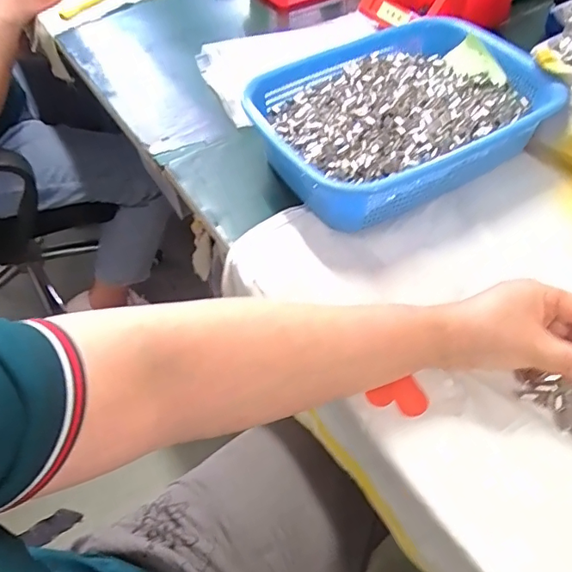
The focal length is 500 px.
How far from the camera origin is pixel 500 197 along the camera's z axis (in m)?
0.479

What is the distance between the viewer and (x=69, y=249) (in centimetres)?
140.9

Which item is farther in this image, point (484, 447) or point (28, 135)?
point (28, 135)

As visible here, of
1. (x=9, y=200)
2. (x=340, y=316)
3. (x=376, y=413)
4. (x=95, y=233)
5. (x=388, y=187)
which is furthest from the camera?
(x=95, y=233)

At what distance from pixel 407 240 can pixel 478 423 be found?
0.578 ft

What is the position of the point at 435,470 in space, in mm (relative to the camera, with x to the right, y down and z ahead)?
(102, 126, 337)

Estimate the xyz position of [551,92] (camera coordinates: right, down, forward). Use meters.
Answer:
(0.254, -0.185, 0.475)

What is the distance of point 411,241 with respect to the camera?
455 millimetres

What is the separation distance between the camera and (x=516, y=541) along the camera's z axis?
0.308 m

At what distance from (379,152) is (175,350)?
278 mm

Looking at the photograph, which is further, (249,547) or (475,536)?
(249,547)

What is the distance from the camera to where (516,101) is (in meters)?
0.510

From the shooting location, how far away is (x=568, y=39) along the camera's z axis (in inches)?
18.70

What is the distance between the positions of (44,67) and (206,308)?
2.886ft

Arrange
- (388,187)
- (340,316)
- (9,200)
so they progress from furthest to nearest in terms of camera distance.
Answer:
(9,200) > (388,187) > (340,316)

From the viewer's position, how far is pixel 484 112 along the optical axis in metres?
0.489

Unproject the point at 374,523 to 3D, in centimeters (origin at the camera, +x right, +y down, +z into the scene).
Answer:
(9.2, 24.7, 51.3)

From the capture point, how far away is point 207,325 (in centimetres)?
29.8

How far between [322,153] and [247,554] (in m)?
0.364

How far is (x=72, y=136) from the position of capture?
40.60 inches

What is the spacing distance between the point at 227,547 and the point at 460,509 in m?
0.214

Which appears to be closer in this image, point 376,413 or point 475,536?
point 475,536

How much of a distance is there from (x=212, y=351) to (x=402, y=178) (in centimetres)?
22.0
